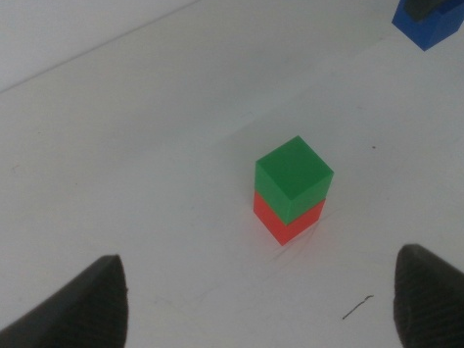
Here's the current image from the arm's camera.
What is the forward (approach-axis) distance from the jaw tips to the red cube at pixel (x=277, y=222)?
28.4 centimetres

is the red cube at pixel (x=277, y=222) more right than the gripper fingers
yes

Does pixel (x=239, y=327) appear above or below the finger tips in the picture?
below

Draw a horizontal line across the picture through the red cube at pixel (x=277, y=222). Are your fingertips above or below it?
below

